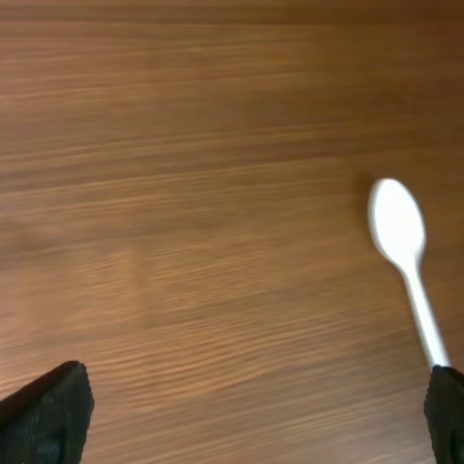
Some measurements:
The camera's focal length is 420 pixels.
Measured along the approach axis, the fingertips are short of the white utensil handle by 6.8 inches.
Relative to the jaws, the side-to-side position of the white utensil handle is 4.6 inches to the right.
